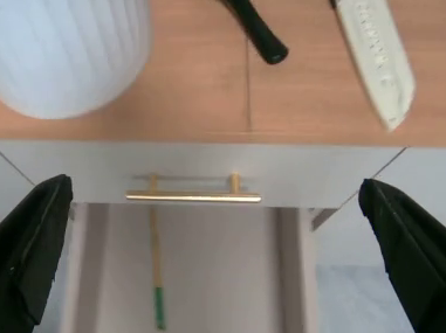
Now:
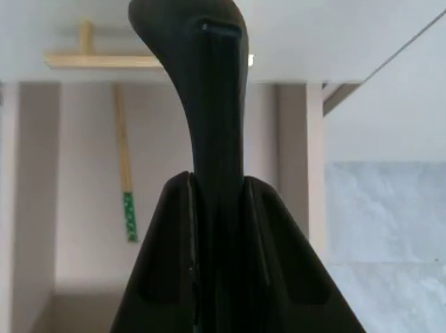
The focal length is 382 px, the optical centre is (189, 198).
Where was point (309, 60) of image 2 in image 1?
[298, 195]
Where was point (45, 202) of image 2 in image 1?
[93, 293]
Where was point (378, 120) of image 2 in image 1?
[358, 233]
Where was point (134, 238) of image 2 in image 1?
[162, 326]
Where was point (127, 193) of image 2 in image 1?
[157, 288]
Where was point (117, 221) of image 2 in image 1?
[148, 311]
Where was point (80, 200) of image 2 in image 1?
[119, 293]
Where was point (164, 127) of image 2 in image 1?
[189, 235]
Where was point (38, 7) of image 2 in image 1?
[131, 167]
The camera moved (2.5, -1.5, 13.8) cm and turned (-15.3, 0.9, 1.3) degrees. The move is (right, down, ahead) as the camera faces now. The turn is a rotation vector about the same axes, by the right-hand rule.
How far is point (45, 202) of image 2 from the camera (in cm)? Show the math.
In image 1: (93, 293)
Lens distortion: small
Corrected for the turn = (93, 293) rotated by (15.3, -0.9, -1.3) degrees = (91, 191)
Disparity in x = 91 - 45 = 46 px
Pixels from centre = 91 - 189 = -98 px
Depth = (focal length * move right - pixels from centre * move ahead) / disparity = (382 * 2.5 - (-98) * 13.8) / 46 = (955 - (-1352.4)) / 46 = 2307.4 / 46 = 50.2 cm
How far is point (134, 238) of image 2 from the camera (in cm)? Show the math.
In image 1: (162, 326)
Lens distortion: small
Corrected for the turn = (162, 326) rotated by (15.3, -0.9, -1.3) degrees = (159, 220)
Disparity in x = 159 - 134 = 25 px
Pixels from centre = 159 - 189 = -30 px
Depth = (focal length * move right - pixels from centre * move ahead) / disparity = (382 * 2.5 - (-30) * 13.8) / 25 = (955 - (-414)) / 25 = 1369 / 25 = 54.8 cm
